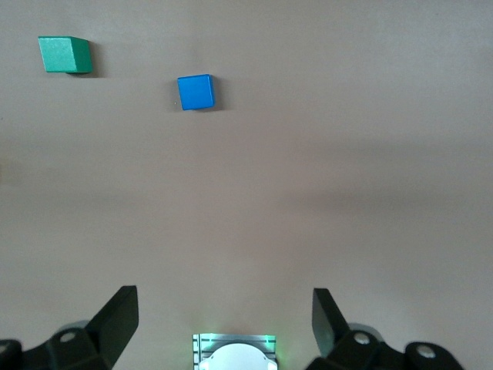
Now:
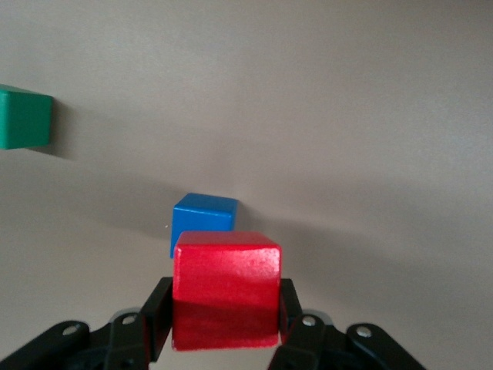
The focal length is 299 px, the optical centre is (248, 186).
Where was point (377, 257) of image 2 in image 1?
[297, 88]
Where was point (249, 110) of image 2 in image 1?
[203, 18]
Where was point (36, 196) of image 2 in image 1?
[94, 106]
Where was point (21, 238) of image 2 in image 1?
[92, 135]
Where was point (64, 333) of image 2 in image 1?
on the gripper
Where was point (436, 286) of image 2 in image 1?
[335, 97]
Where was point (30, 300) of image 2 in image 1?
[107, 174]
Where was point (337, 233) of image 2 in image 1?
[271, 79]
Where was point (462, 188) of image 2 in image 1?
[333, 33]
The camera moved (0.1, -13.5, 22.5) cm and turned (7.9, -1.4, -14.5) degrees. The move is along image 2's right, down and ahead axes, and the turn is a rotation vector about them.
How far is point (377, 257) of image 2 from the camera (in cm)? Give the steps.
In image 1: (297, 88)
Lens distortion: small
Corrected for the turn = (297, 88) rotated by (-7.9, 1.4, 14.5) degrees = (320, 147)
Disparity in y = 147 - 257 = -110 px
Pixels from centre = 147 - 186 = -39 px
Depth = (focal length * move down - pixels from centre * move ahead) / disparity = (299 * (-13.5) - (-39) * 22.5) / (-110) = (-4036.5 - (-877.5)) / (-110) = -3159 / (-110) = 28.7 cm
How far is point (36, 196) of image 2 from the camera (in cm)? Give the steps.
In image 1: (94, 106)
Lens distortion: small
Corrected for the turn = (94, 106) rotated by (-7.9, 1.4, 14.5) degrees = (127, 116)
Disparity in x = 127 - 36 = 91 px
Pixels from centre = 127 - 248 = -121 px
Depth = (focal length * move right - pixels from centre * move ahead) / disparity = (299 * 0.1 - (-121) * 22.5) / 91 = (29.9 - (-2722.5)) / 91 = 2752.4 / 91 = 30.2 cm
